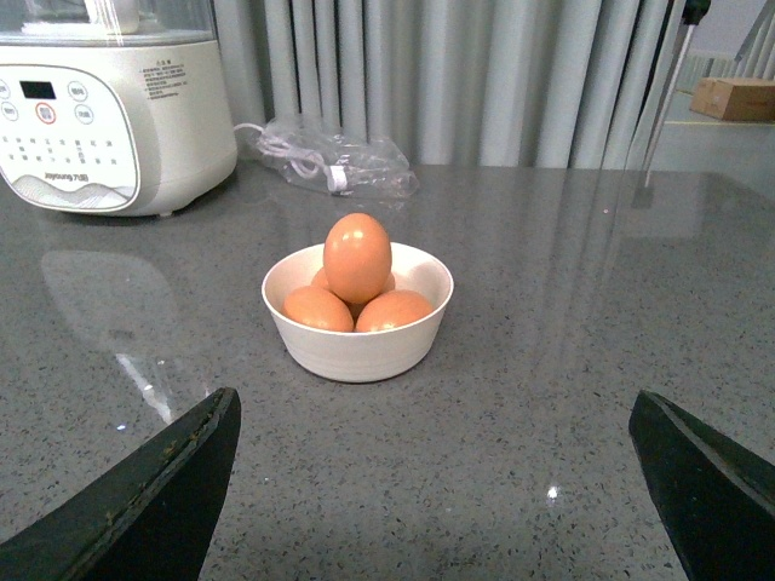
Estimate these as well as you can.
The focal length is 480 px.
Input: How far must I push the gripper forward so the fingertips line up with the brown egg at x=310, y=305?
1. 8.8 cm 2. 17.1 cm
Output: 2. 17.1 cm
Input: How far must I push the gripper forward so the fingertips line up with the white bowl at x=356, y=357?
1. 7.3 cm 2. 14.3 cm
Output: 2. 14.3 cm
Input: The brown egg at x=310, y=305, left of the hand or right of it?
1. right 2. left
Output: 2. left
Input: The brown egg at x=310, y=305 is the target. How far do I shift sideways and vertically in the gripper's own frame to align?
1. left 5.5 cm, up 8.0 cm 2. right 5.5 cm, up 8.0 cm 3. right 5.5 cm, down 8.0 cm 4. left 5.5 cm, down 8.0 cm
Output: 4. left 5.5 cm, down 8.0 cm
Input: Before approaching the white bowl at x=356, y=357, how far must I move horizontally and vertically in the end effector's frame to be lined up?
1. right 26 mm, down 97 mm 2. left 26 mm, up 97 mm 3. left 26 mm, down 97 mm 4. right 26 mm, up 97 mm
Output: 3. left 26 mm, down 97 mm
